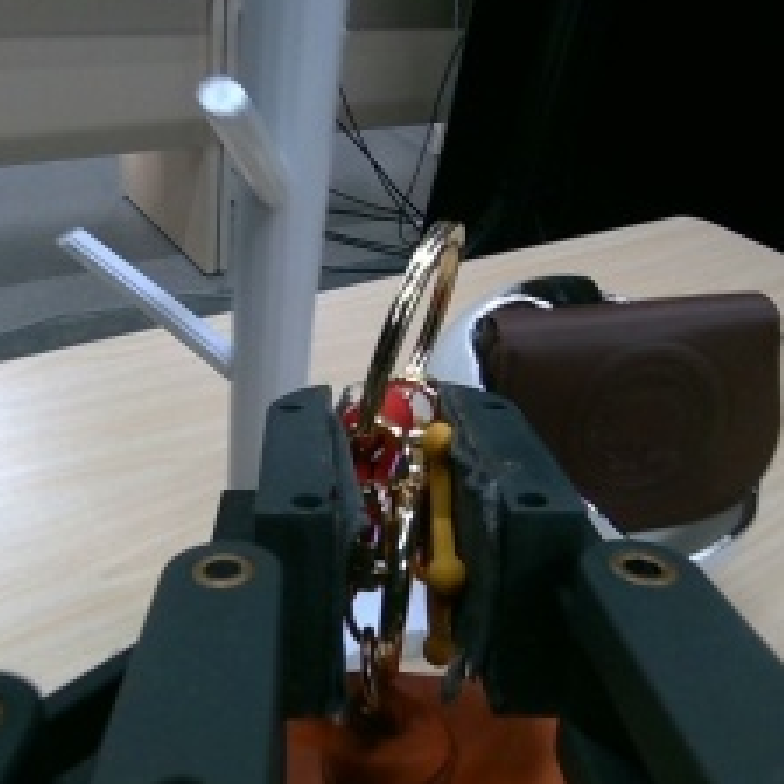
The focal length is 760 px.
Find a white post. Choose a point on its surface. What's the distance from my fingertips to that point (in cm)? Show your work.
Where the fingertips would meet: pixel (389, 446), depth ≈ 11.4 cm
White post: pixel (292, 22), depth ≈ 13.9 cm
Forward = object depth − fingertip depth = 13.9 − 11.4 = 2.5 cm
Right of the fingertips ≈ -1.6 cm
Down from the fingertips ≈ -7.6 cm
Distance = √(forward² + right² + down²) = √(2.5² + (-1.6)² + (-7.6)²) = 8.2 cm
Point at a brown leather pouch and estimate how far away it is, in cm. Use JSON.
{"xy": [638, 379], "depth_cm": 25.8}
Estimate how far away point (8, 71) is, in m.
1.404
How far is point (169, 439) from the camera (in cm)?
37.6
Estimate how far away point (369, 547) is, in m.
0.092
